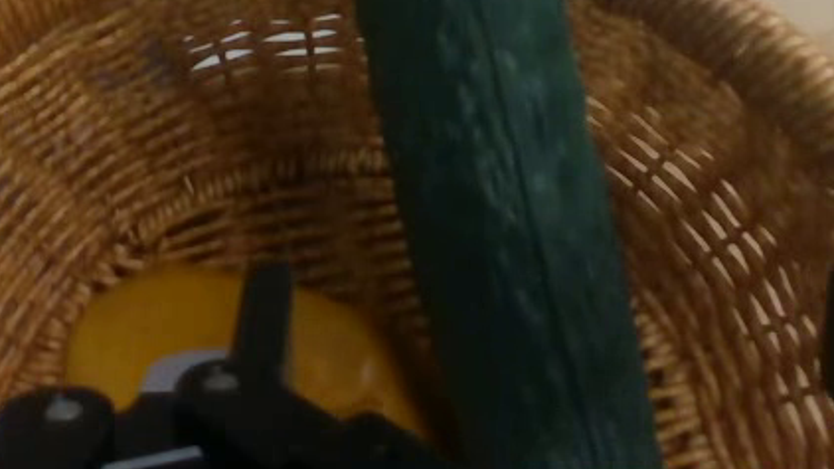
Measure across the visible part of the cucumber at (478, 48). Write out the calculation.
Real size: about 3.7 cm
Edge pixels: (371, 70), (568, 30)
Apparent size = sqrt((568 - 371)^2 + (70 - 30)^2) = 201 px
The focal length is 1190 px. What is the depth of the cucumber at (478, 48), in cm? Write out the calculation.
Distance = focal length * real size / apparent size = 1190 * 3.7 / 201 = 21.9 cm
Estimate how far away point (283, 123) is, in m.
0.30
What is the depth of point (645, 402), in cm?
21.5
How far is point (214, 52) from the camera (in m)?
0.29
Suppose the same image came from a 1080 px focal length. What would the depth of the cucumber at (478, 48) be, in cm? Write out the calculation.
Distance = focal length * real size / apparent size = 1080 * 3.7 / 201 = 19.9 cm
